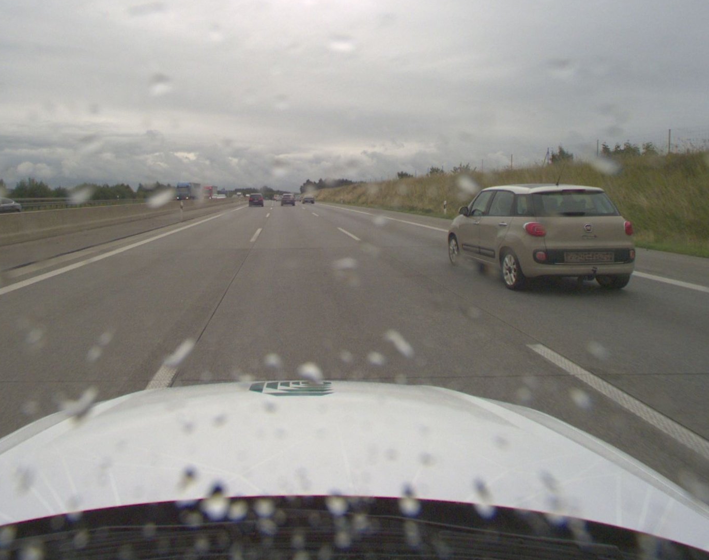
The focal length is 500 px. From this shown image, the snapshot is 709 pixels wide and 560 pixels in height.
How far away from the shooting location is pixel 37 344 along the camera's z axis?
496 cm

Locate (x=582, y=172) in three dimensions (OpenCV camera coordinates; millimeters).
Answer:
(12428, -6066, 29460)

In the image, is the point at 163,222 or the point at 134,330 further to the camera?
the point at 163,222

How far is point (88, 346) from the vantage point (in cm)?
495

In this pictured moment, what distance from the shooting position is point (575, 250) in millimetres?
6597

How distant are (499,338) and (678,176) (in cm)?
2040

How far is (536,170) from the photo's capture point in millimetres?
34790

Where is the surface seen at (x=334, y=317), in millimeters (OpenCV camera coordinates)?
(-292, 430, 6343)

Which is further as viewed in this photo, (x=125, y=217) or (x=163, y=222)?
(x=163, y=222)

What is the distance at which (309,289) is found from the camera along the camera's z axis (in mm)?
8139

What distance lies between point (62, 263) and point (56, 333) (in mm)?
6447

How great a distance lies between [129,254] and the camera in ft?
41.0

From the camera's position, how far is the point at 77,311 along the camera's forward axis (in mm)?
6360

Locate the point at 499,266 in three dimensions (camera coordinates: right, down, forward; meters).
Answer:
(2.30, -0.28, 8.74)

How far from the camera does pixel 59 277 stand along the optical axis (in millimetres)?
9025

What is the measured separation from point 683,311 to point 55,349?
23.8 ft

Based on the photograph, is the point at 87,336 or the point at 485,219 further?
the point at 485,219

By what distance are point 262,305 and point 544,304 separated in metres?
3.75

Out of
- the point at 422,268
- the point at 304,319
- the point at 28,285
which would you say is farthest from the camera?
the point at 422,268

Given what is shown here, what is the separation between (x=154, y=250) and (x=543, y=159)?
95.2 feet

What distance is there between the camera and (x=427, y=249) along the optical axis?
44.2ft

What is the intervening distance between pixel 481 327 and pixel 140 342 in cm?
371

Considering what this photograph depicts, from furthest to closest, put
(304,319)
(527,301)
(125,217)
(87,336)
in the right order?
1. (125,217)
2. (527,301)
3. (304,319)
4. (87,336)
